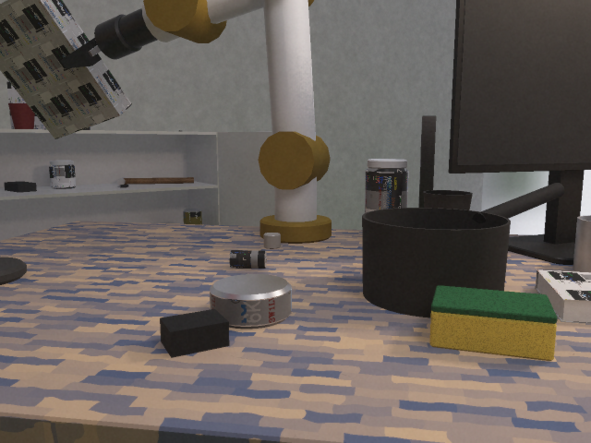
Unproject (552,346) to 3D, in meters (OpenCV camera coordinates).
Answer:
(0.217, 0.106, 0.416)

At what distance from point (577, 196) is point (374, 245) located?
49.6cm

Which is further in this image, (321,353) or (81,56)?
(81,56)

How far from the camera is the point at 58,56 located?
1.046 m

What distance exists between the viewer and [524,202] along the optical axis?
66.0cm

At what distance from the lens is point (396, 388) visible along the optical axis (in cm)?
37.9

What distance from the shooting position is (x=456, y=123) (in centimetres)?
72.1

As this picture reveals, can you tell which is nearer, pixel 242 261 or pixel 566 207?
pixel 242 261

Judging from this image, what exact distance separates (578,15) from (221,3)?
587mm

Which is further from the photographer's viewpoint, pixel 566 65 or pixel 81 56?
pixel 81 56

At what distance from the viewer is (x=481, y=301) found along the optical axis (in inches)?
17.92

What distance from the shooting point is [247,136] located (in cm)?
190.1

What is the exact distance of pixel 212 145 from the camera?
2.081 meters

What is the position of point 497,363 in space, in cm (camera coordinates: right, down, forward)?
(17.0, 11.9, 41.8)

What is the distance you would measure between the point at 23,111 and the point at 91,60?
903 millimetres

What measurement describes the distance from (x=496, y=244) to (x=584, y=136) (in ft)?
1.413

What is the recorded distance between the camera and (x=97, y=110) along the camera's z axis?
1109 mm
